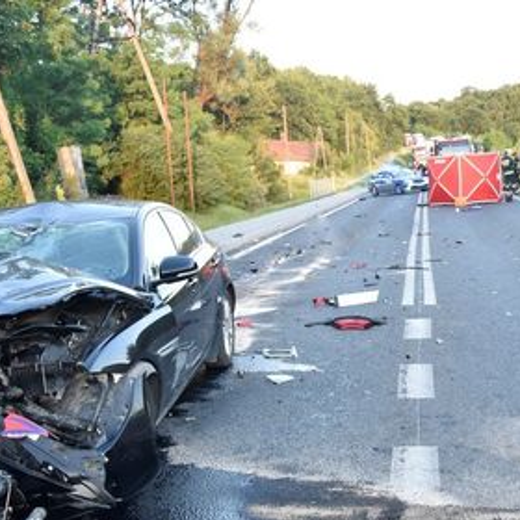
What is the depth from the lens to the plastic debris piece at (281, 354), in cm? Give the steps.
Edges: (262, 355), (297, 352)
True size across the view ~ 33.7 cm
Size in pixels = sqrt((297 - 262)**2 + (355 - 352)**2) = 35 px
Focal length ~ 970 px
Depth = focal length * true size / size in pixels = 970 * 33.7 / 35 = 934.0 cm
